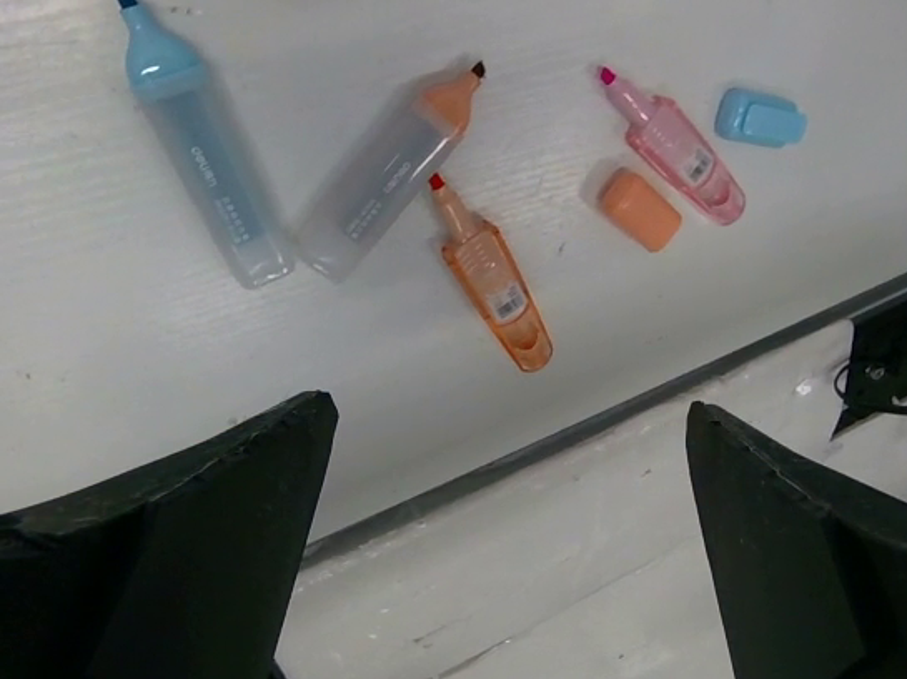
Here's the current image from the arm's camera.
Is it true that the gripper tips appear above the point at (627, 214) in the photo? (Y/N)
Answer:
N.
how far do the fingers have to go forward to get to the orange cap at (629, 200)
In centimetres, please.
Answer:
About 15.9 centimetres, forward only.
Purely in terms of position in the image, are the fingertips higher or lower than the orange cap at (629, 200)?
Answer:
The fingertips are lower in the image.
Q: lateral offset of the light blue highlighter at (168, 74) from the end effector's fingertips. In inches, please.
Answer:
Maybe 4.4 inches left.
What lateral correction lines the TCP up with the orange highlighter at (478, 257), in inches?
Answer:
0.7 inches left to line up with the orange highlighter at (478, 257).
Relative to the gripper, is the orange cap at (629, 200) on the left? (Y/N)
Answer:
N
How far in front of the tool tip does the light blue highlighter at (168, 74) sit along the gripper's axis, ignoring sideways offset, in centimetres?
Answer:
Looks like 11.3 centimetres.
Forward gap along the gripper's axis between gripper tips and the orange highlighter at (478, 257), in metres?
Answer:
Roughly 0.126 metres.
